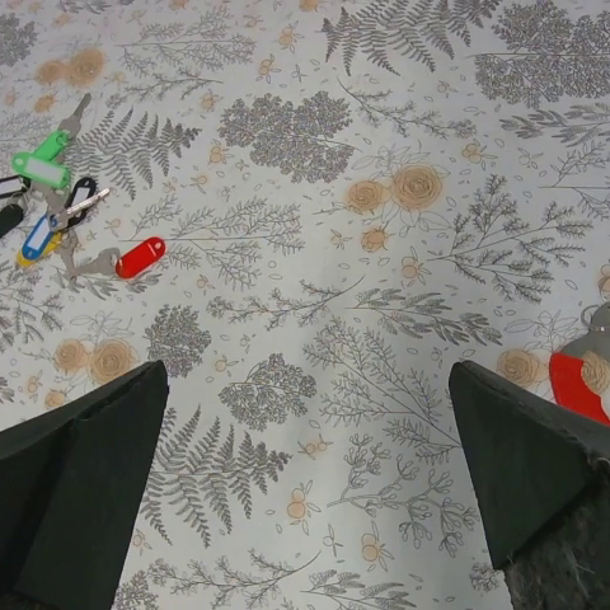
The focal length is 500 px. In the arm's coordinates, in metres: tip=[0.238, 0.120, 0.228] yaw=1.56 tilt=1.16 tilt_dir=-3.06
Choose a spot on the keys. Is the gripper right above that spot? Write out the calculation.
Keys: pixel (47, 209)
Going straight down, the gripper lands at: (380, 420)
Gap right in the image ≈ -0.302 m
Gap up in the image ≈ 0.198 m
Image right, in the arm's axes = (cos(yaw), sin(yaw)) = (cos(1.56), sin(1.56)) = (0.011, 1.000)
Image up, in the arm's axes = (-sin(yaw), cos(yaw)) = (-1.000, 0.011)
Move = gap right * image right + gap up * image up = -0.302 * (0.011, 1.000) + 0.198 * (-1.000, 0.011) = (-0.201, -0.300) m
New position = tip + move = (0.238, 0.120) + (-0.201, -0.300) = (0.037, -0.180) m
Distance to move = sqrt((-0.201)^2 + (-0.300)^2) = 0.361 m
Lined up (within 0.02 m)? 0.361 >= 0.02, so no
